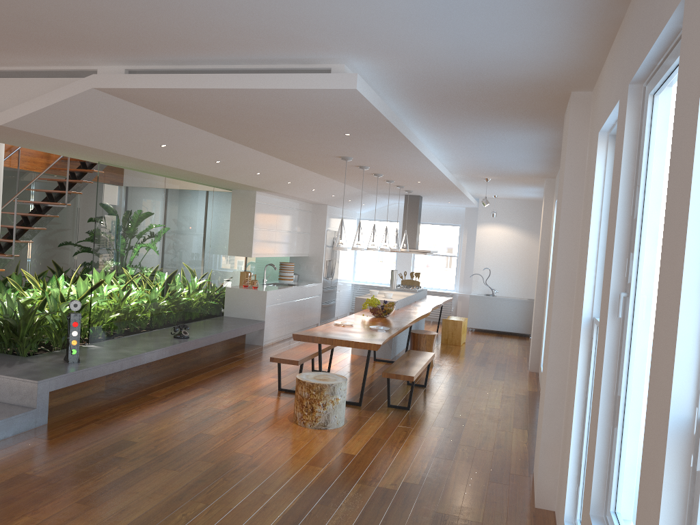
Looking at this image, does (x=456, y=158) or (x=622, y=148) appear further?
(x=456, y=158)

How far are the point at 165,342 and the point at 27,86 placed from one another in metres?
3.23

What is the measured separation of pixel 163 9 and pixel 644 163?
2.28 meters

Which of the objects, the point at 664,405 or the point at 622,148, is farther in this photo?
the point at 622,148

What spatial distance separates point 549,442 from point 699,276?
2.93 metres

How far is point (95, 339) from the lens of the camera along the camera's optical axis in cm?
639

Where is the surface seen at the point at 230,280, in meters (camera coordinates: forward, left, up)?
(9.25, 1.82, -0.28)

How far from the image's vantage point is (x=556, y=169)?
7.49 meters

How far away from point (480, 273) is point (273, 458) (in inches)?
344

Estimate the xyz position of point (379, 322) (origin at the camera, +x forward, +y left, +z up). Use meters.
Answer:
(7.14, -0.34, -0.71)

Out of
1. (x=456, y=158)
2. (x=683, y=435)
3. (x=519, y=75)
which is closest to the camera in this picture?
(x=683, y=435)

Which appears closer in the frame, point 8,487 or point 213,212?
point 8,487

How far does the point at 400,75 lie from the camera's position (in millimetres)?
3791

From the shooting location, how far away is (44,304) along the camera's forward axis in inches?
247

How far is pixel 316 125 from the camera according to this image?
4718 millimetres

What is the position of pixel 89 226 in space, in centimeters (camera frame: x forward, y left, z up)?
(968, 416, 57)

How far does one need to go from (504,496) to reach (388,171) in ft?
14.3

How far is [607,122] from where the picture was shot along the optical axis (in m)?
3.00

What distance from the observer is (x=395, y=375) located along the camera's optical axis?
591 centimetres

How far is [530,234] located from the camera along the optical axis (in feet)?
40.1

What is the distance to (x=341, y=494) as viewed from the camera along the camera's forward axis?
3950 millimetres

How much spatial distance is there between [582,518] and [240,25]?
282cm

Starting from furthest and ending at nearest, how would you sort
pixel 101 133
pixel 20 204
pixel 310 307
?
pixel 310 307, pixel 20 204, pixel 101 133
